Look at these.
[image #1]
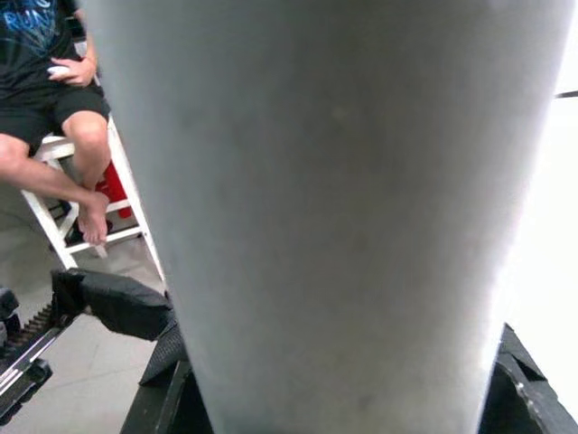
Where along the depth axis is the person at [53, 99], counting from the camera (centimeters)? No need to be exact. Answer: Around 107 centimetres.
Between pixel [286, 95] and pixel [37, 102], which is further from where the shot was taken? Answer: Pixel [37, 102].
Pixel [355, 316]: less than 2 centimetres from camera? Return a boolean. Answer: False
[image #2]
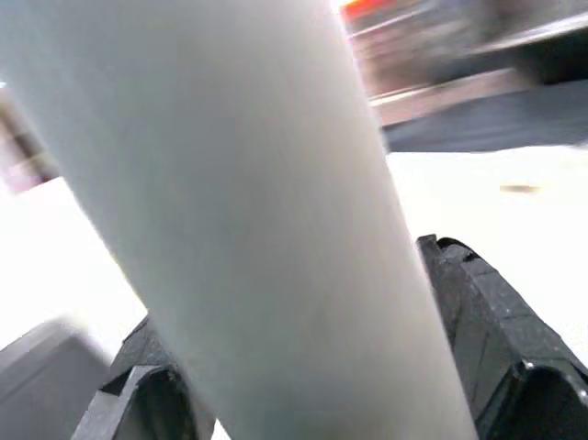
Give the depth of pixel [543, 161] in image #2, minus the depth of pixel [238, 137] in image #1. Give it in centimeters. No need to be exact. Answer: 24 centimetres.
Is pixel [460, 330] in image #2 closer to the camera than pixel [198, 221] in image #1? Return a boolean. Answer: False
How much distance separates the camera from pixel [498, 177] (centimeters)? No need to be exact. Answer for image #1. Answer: Around 5 centimetres.
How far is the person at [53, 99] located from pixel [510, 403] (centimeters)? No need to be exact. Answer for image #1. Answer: Around 130 centimetres.
